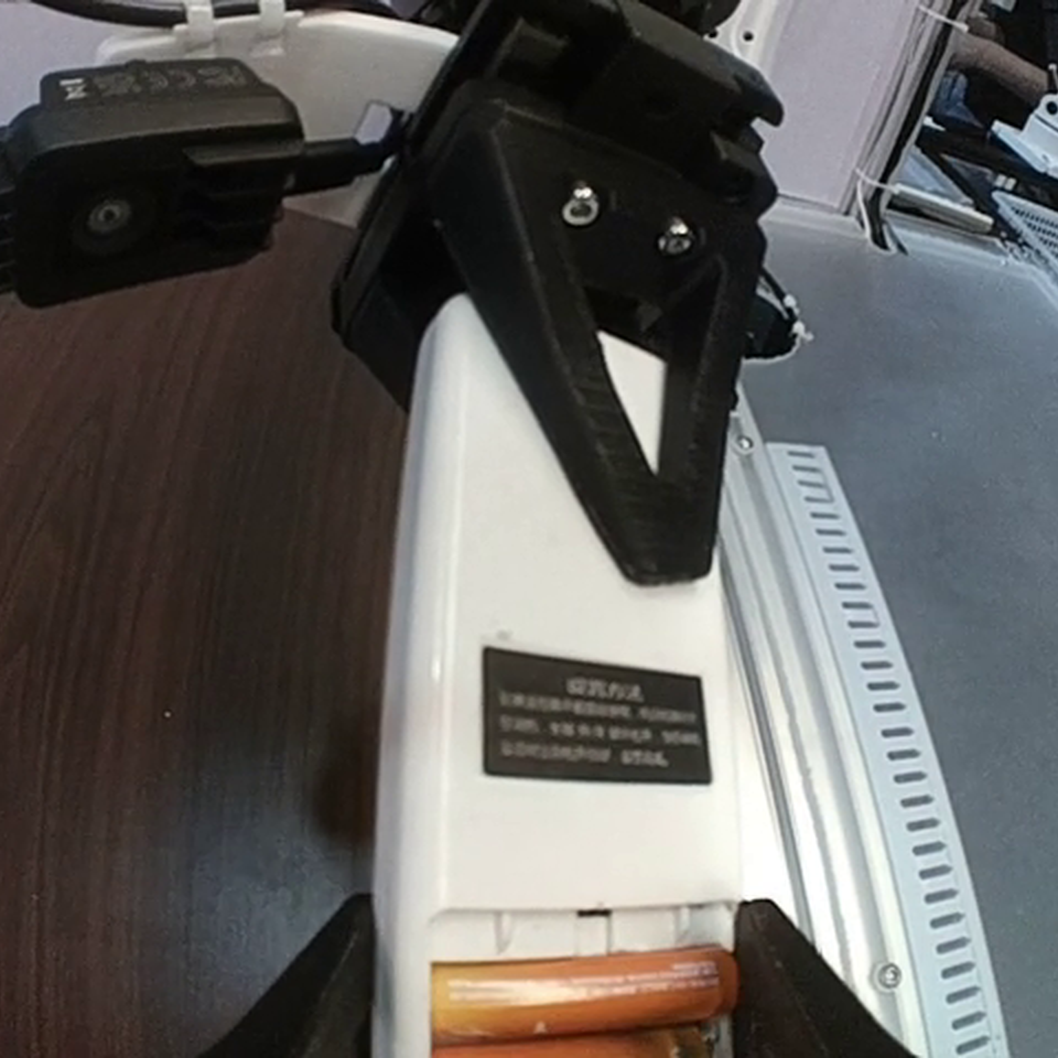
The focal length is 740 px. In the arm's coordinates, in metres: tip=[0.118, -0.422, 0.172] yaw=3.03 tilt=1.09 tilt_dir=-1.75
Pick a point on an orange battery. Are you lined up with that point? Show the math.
Orange battery: pixel (649, 990)
Going straight down, the gripper lands at: (561, 935)
Gap right in the picture ≈ 0.010 m
Gap up in the picture ≈ -0.009 m
Picture right, in the arm's axes = (cos(yaw), sin(yaw)) = (cos(3.03), sin(3.03)) = (-0.994, 0.111)
Picture up, in the arm's axes = (-sin(yaw), cos(yaw)) = (-0.111, -0.994)
Move = gap right × picture right + gap up × picture up = 0.010 × (-0.994, 0.111) + (-0.009) × (-0.111, -0.994) = (-0.009, 0.010) m
New position = tip + move = (0.118, -0.422) + (-0.009, 0.010) = (0.109, -0.412) m
Distance to move = √((-0.009)² + 0.010²) = 0.013 m
Lined up (within 0.02 m)? 0.013 < 0.02, so yes
